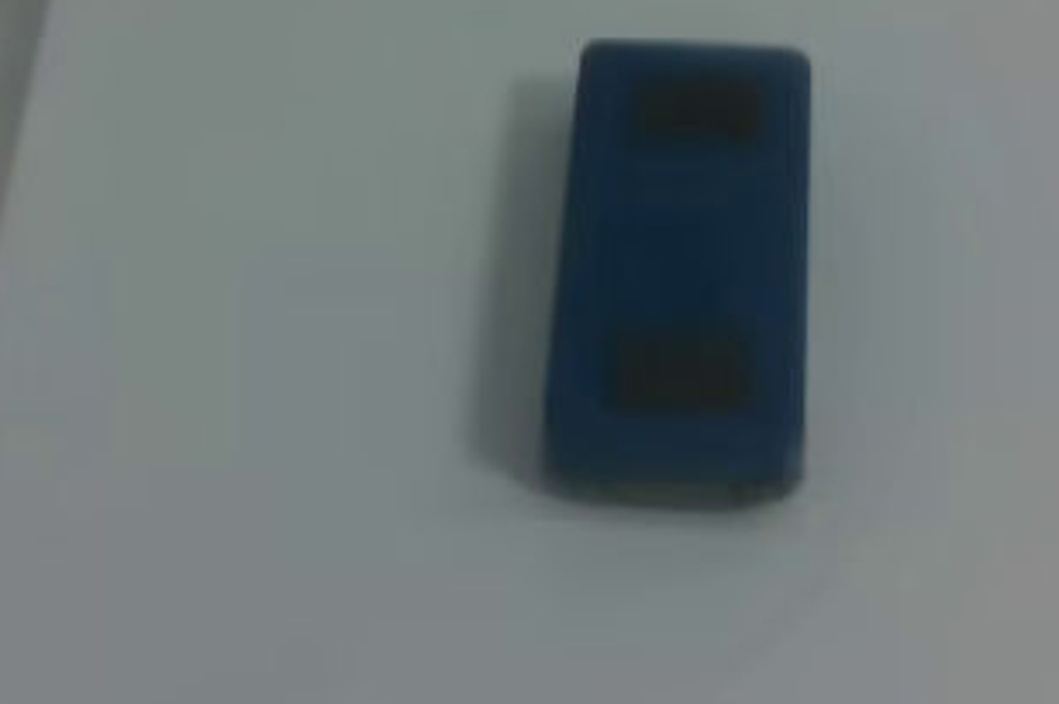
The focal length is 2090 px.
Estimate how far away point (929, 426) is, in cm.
46.4
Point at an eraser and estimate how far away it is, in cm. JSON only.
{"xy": [681, 267], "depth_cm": 46.1}
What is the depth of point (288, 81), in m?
0.518
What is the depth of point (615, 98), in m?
0.483
